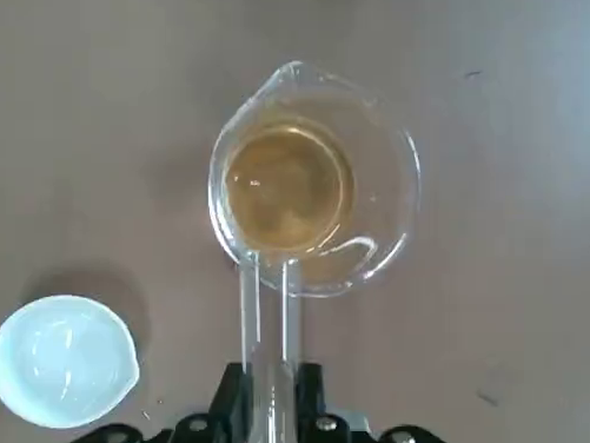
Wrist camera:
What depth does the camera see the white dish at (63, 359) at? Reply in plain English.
The camera sees the white dish at (63, 359) at a depth of 22.4 cm.
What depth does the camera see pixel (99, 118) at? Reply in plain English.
The camera sees pixel (99, 118) at a depth of 23.9 cm.
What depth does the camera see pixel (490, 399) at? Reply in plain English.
The camera sees pixel (490, 399) at a depth of 29.6 cm.
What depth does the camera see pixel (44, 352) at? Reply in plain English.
The camera sees pixel (44, 352) at a depth of 22.2 cm.
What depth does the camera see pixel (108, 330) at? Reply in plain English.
The camera sees pixel (108, 330) at a depth of 22.6 cm.
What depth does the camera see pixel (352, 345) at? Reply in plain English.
The camera sees pixel (352, 345) at a depth of 27.4 cm.
